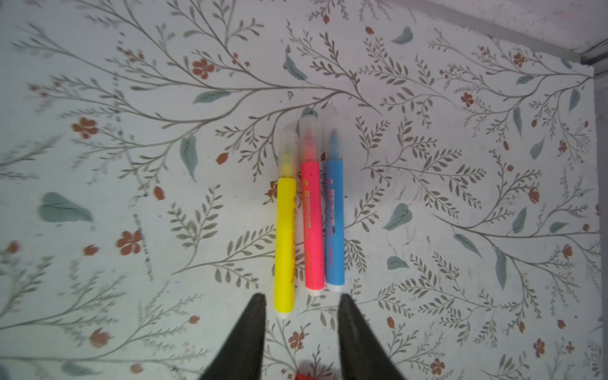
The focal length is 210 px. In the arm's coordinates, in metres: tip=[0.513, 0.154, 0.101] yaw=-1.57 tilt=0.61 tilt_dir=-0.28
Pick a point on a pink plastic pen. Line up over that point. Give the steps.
Pink plastic pen: at (313, 227)
Spot straight below the gripper: (282, 268)
Gap right in the picture ≈ 0.023 m
Gap up in the picture ≈ 0.028 m
Picture right, in the arm's axes = (cos(yaw), sin(yaw)) = (cos(-1.57), sin(-1.57)) = (0.001, -1.000)
Picture up, in the arm's axes = (-sin(yaw), cos(yaw)) = (1.000, 0.001)
Move = gap right × picture right + gap up × picture up = 0.023 × (0.001, -1.000) + 0.028 × (1.000, 0.001) = (0.028, -0.023) m
New position = tip + move = (0.513, 0.154) + (0.028, -0.023) = (0.541, 0.131) m
Length of the move = √(0.028² + (-0.023)²) = 0.036 m
Already lined up (within 0.02 m)? 0.036 ≥ 0.02, so no
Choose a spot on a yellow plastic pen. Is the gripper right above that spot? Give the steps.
Yellow plastic pen: at (284, 243)
Spot straight below the gripper: (282, 268)
Gap right in the picture ≈ 0.001 m
Gap up in the picture ≈ 0.017 m
Picture right, in the arm's axes = (cos(yaw), sin(yaw)) = (cos(-1.57), sin(-1.57)) = (0.001, -1.000)
Picture up, in the arm's axes = (-sin(yaw), cos(yaw)) = (1.000, 0.001)
Move = gap right × picture right + gap up × picture up = 0.001 × (0.001, -1.000) + 0.017 × (1.000, 0.001) = (0.017, -0.001) m
New position = tip + move = (0.513, 0.154) + (0.017, -0.001) = (0.530, 0.153) m
Length of the move = √(0.017² + (-0.001)²) = 0.017 m
Lined up (within 0.02 m)? 0.017 < 0.02, so yes
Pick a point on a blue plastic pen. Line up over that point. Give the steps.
Blue plastic pen: at (334, 223)
Spot straight below the gripper: (282, 268)
Gap right in the picture ≈ 0.041 m
Gap up in the picture ≈ 0.031 m
Picture right, in the arm's axes = (cos(yaw), sin(yaw)) = (cos(-1.57), sin(-1.57)) = (0.001, -1.000)
Picture up, in the arm's axes = (-sin(yaw), cos(yaw)) = (1.000, 0.001)
Move = gap right × picture right + gap up × picture up = 0.041 × (0.001, -1.000) + 0.031 × (1.000, 0.001) = (0.031, -0.041) m
New position = tip + move = (0.513, 0.154) + (0.031, -0.041) = (0.544, 0.113) m
Length of the move = √(0.031² + (-0.041)²) = 0.051 m
Already lined up (within 0.02 m)? 0.051 ≥ 0.02, so no
